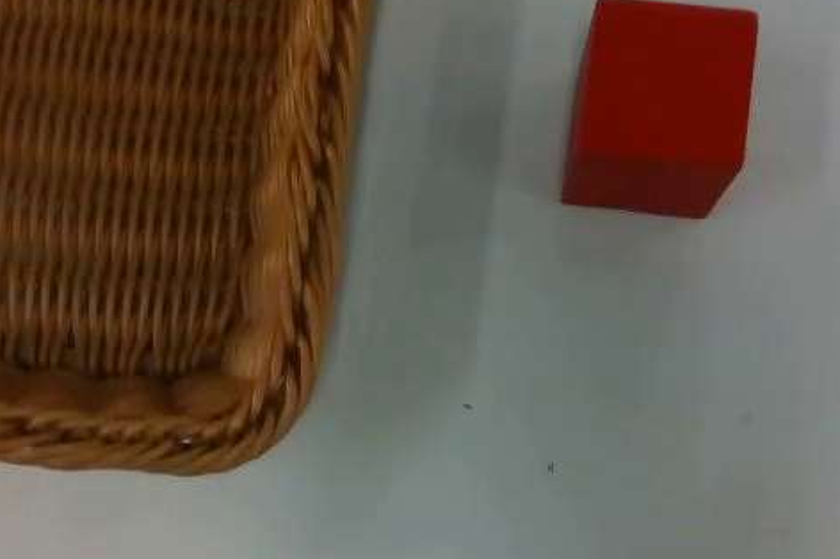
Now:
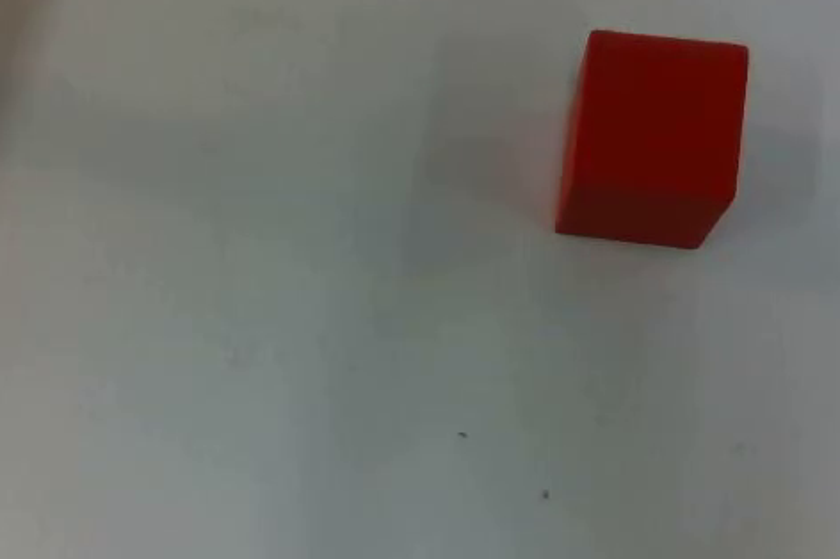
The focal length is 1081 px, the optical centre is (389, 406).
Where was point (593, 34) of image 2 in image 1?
[601, 0]
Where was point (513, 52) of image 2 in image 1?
[519, 19]
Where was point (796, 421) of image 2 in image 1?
[803, 390]
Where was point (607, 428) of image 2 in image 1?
[615, 398]
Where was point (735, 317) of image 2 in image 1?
[743, 287]
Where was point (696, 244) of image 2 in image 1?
[704, 213]
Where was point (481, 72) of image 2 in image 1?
[487, 39]
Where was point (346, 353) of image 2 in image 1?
[353, 324]
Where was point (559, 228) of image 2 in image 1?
[566, 198]
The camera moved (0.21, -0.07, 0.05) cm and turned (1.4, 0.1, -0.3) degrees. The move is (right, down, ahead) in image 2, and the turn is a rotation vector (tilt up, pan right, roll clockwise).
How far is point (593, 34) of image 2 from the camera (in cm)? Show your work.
Same point in image 1: (601, 0)
Lens distortion: small
Without the rotation = (601, 0) rotated by (-1.4, -0.1, 0.3) degrees = (599, 31)
Disparity in x = 599 - 593 = 6 px, too small to triangulate
Depth by eye: about 34.2 cm
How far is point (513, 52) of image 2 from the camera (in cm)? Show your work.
Same point in image 1: (519, 19)
Lens distortion: small
Without the rotation = (519, 19) rotated by (-1.4, -0.1, 0.3) degrees = (518, 49)
Disparity in x = 518 - 513 = 5 px, too small to triangulate
Depth by eye: about 39.4 cm
